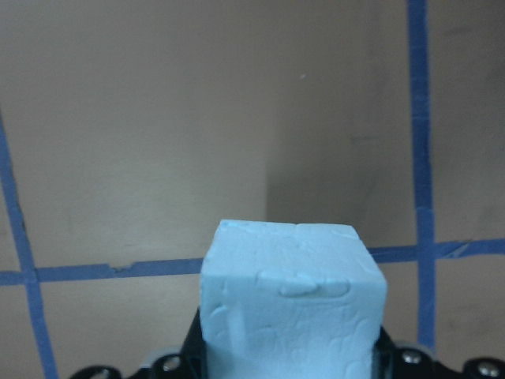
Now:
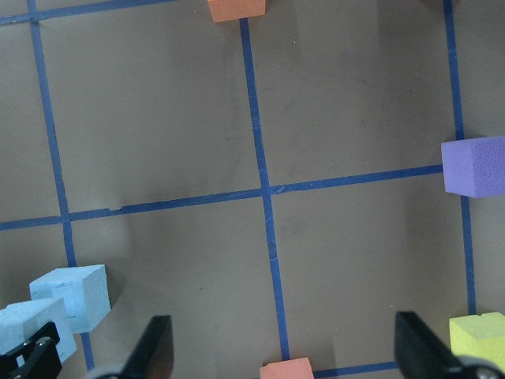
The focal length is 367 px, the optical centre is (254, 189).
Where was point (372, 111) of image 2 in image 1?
out of view
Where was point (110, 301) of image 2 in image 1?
out of view
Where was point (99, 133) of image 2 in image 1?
[91, 118]
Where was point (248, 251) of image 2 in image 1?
hidden
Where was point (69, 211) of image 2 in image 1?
[37, 264]
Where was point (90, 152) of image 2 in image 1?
[73, 157]
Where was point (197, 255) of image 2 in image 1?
hidden
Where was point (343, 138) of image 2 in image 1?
out of view
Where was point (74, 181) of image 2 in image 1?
[45, 212]
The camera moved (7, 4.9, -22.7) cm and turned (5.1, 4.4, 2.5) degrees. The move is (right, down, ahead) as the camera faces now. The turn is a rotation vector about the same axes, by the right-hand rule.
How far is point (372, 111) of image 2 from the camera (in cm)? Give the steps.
Same point in image 1: out of view, so can't triangulate
Depth ≈ 43.4 cm
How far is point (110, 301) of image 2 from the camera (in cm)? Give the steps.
Same point in image 1: out of view, so can't triangulate
Depth ≈ 45.5 cm
